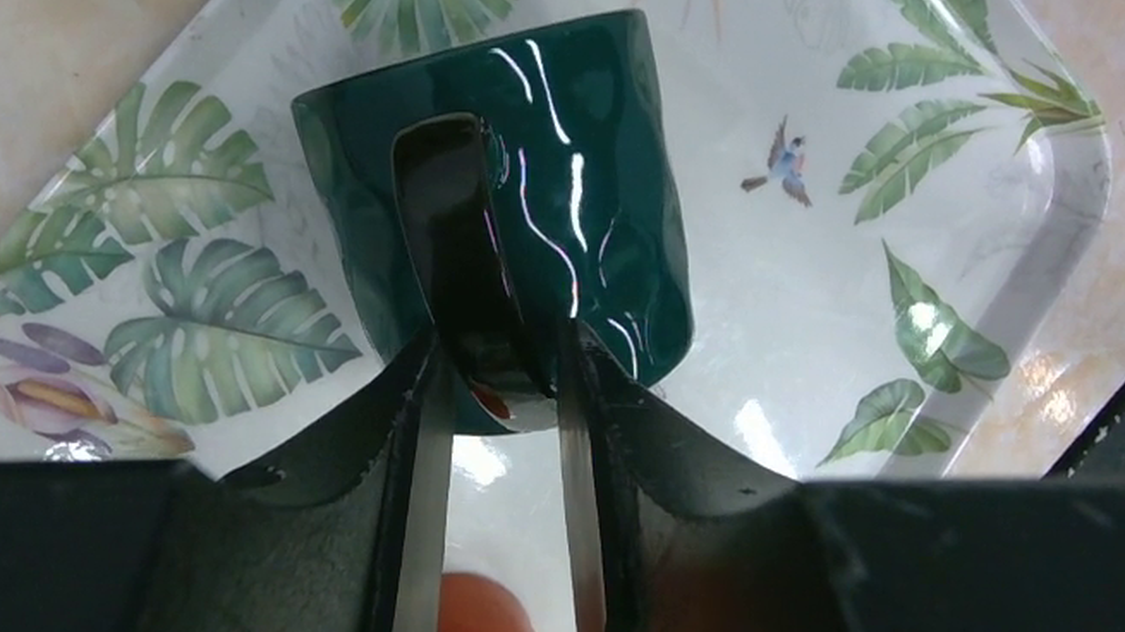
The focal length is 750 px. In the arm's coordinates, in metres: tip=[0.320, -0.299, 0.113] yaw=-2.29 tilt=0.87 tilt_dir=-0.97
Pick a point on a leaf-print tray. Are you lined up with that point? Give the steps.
Leaf-print tray: at (885, 127)
Spot straight below the gripper: (505, 336)
Gap right in the image ≈ 0.178 m
Gap up in the image ≈ 0.058 m
Image right, in the arm's axes = (cos(yaw), sin(yaw)) = (cos(-2.29), sin(-2.29)) = (-0.659, -0.752)
Image up, in the arm's axes = (-sin(yaw), cos(yaw)) = (0.752, -0.659)
Move = gap right × image right + gap up × image up = 0.178 × (-0.659, -0.752) + 0.058 × (0.752, -0.659) = (-0.074, -0.172) m
Target = tip + move = (0.320, -0.299) + (-0.074, -0.172) = (0.246, -0.471) m
Distance to move = √((-0.074)² + (-0.172)²) = 0.187 m
Lined up (within 0.02 m)? 0.187 ≥ 0.02, so no
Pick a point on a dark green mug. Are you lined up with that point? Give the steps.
Dark green mug: at (555, 85)
Spot straight below the gripper: (505, 336)
Gap right in the image ≈ 0.008 m
Gap up in the image ≈ 0.050 m
Image right, in the arm's axes = (cos(yaw), sin(yaw)) = (cos(-2.29), sin(-2.29)) = (-0.659, -0.752)
Image up, in the arm's axes = (-sin(yaw), cos(yaw)) = (0.752, -0.659)
Move = gap right × image right + gap up × image up = 0.008 × (-0.659, -0.752) + 0.050 × (0.752, -0.659) = (0.032, -0.039) m
Target = tip + move = (0.320, -0.299) + (0.032, -0.039) = (0.352, -0.338) m
Distance to move = √(0.032² + (-0.039)²) = 0.050 m
Lined up (within 0.02 m)? 0.050 ≥ 0.02, so no
